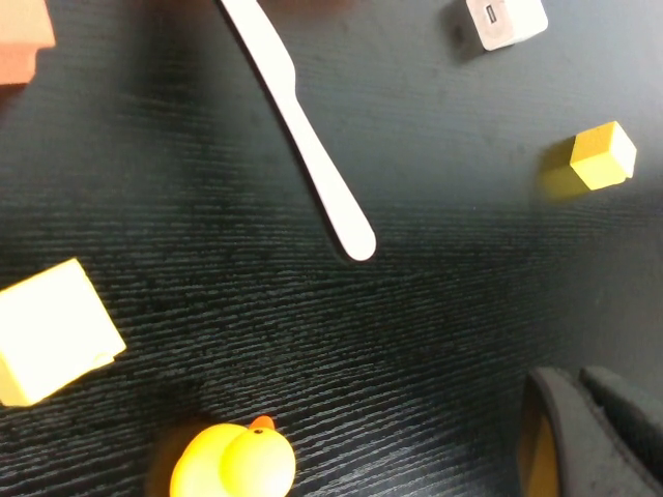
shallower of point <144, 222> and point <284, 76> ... point <144, 222>
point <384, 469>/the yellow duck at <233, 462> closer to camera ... point <384, 469>
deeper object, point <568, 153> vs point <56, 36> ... point <568, 153>
